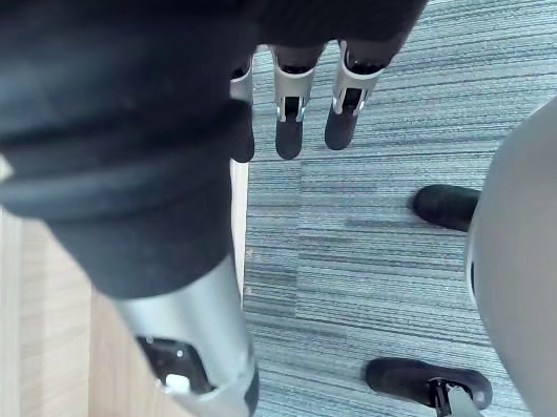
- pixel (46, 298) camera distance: 57.9cm
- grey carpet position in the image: (378, 270)
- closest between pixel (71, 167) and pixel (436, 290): Pixel (71, 167)
